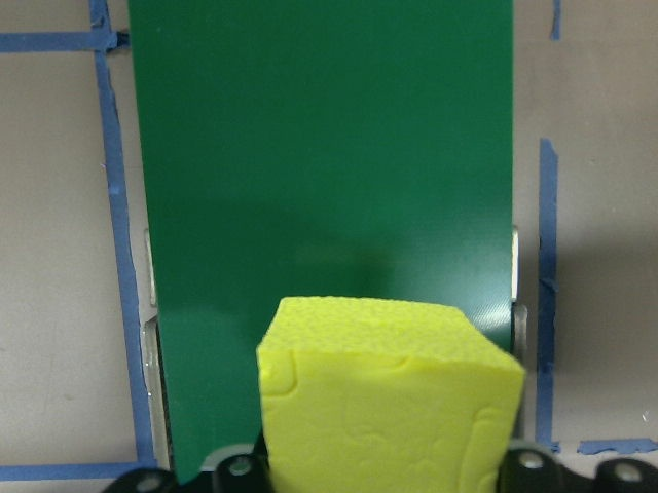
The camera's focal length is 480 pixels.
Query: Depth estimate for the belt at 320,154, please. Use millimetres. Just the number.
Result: 191
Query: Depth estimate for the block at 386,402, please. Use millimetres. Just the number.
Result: 110
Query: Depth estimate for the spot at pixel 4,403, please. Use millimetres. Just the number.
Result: 280
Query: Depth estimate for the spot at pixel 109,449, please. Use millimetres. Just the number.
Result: 285
